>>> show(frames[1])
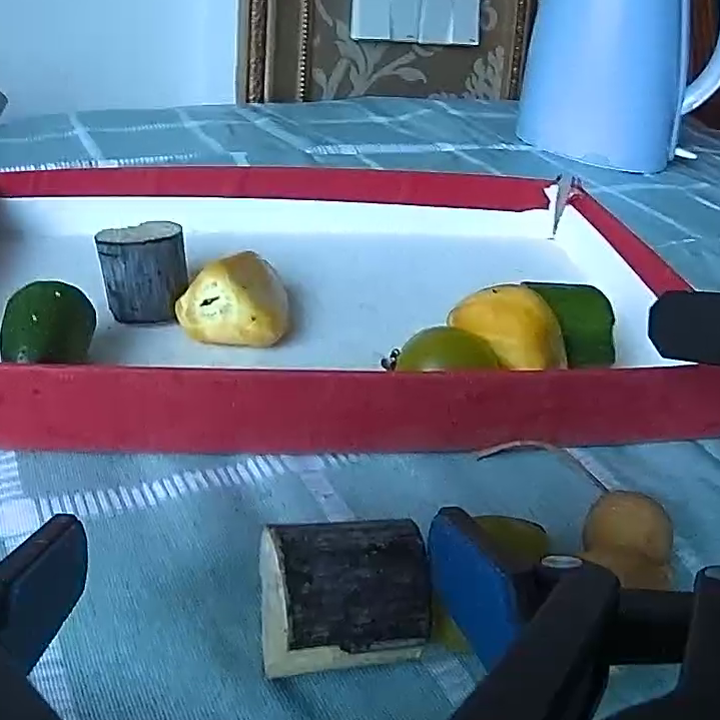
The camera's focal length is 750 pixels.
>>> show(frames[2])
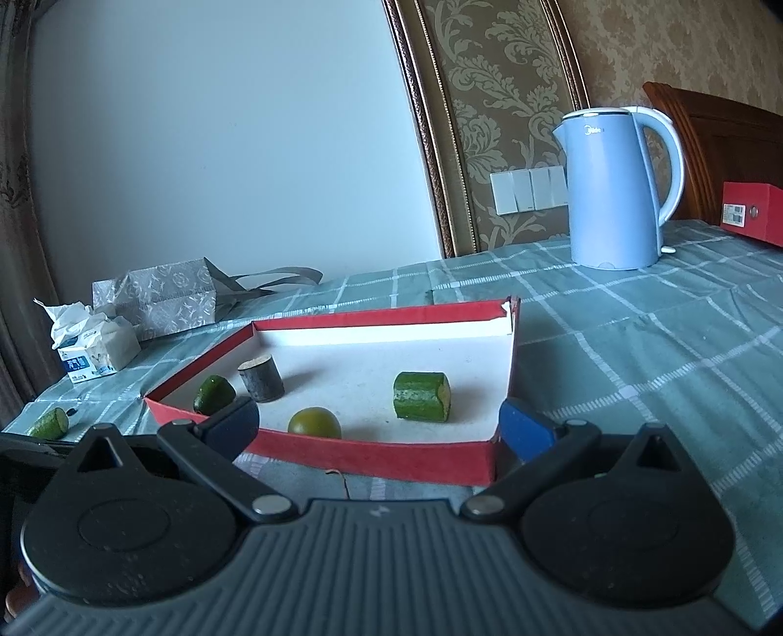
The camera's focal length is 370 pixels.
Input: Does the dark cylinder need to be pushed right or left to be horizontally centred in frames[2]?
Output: Right.
